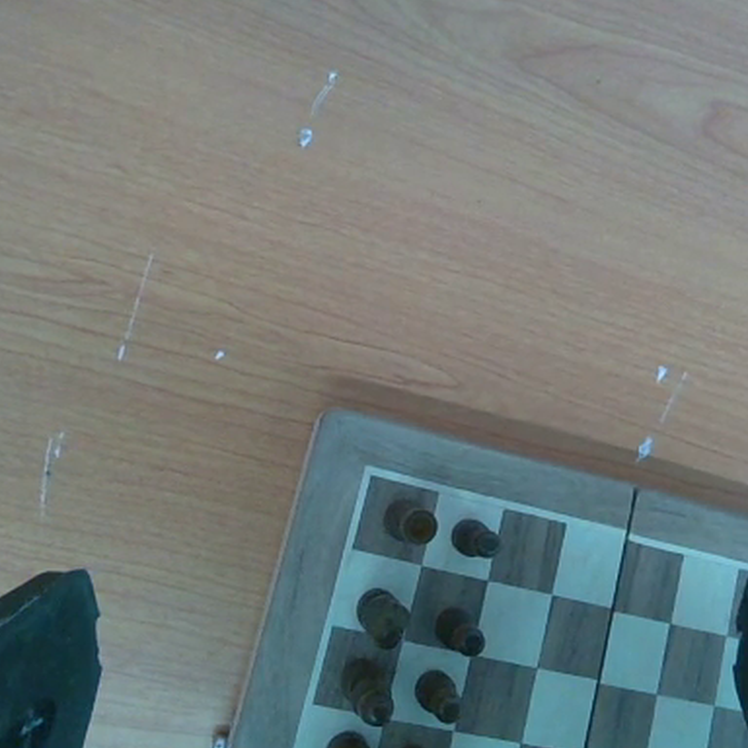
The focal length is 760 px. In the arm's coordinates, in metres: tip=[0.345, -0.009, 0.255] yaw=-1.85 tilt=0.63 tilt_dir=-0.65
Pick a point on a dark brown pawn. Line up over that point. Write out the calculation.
Dark brown pawn: at (435, 690)
Spot straight below the gripper: (276, 504)
Gap right in the picture ≈ 0.061 m
Gap up in the picture ≈ -0.071 m
Picture right, in the arm's axes = (cos(yaw), sin(yaw)) = (cos(-1.85), sin(-1.85)) = (-0.276, -0.961)
Picture up, in the arm's axes = (-sin(yaw), cos(yaw)) = (0.961, -0.276)
Move = gap right * picture right + gap up * picture up = 0.061 * (-0.276, -0.961) + (-0.071) * (0.961, -0.276) = (-0.085, -0.039) m
New position = tip + move = (0.345, -0.009) + (-0.085, -0.039) = (0.260, -0.048) m
Distance to move = sqrt((-0.085)^2 + (-0.039)^2) = 0.094 m
Lined up to begin with (within 0.02 m)? 0.094 >= 0.02, so no
